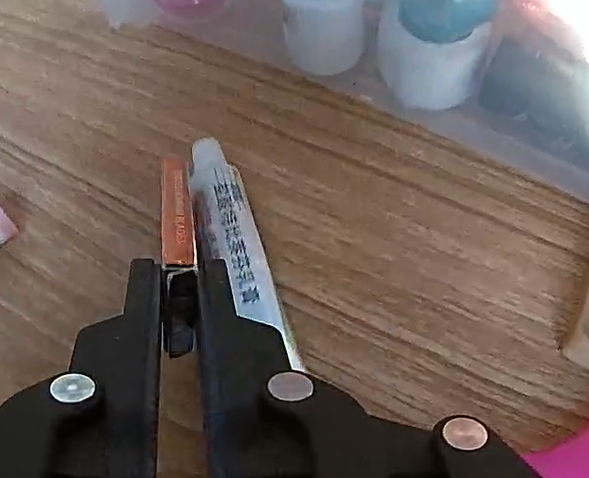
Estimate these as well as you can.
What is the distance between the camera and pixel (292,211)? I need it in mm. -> 167 mm
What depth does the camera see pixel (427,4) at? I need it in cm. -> 14 cm
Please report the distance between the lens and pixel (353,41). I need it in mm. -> 166 mm
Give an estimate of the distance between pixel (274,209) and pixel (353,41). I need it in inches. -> 2 in
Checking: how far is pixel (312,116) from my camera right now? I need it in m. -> 0.19 m
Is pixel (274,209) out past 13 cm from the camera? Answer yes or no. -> yes
